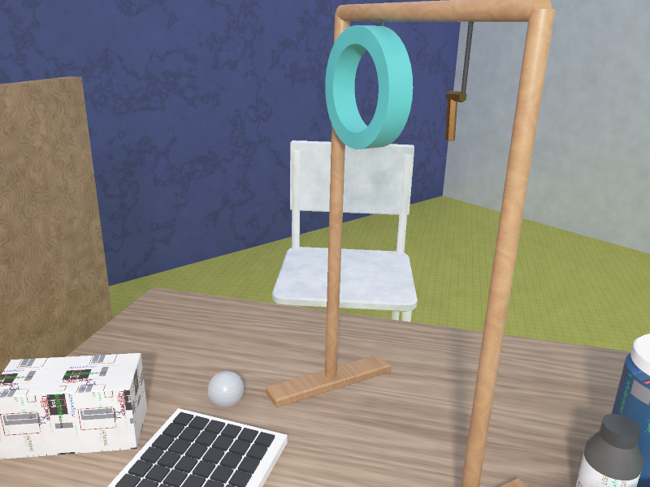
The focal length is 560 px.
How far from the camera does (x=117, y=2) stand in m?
2.391

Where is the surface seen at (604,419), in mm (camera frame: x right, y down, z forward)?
(244, 154, 486)

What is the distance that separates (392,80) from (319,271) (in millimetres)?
1413

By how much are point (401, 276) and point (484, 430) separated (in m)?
1.383

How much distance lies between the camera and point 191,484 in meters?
0.509

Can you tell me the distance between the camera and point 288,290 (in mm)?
1701

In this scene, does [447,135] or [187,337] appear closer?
[447,135]

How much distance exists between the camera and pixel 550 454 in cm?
58.0

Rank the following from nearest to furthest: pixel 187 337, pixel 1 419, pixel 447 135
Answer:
pixel 447 135
pixel 1 419
pixel 187 337

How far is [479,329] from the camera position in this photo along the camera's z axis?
2.426 metres

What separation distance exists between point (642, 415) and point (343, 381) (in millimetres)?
318

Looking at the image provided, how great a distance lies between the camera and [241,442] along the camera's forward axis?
1.844 feet

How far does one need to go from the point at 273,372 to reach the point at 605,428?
0.383 meters

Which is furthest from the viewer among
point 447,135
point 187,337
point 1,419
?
point 187,337

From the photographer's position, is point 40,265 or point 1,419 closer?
point 1,419

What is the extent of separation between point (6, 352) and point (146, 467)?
1.137 feet

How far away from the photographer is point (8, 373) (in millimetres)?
566

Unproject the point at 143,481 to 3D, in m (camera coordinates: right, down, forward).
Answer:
(-0.167, 0.219, 0.511)

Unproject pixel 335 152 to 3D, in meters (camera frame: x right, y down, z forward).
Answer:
(0.011, -0.095, 0.577)

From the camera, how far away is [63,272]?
0.845 m

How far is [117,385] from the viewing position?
552mm

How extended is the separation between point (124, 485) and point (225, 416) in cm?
14.0
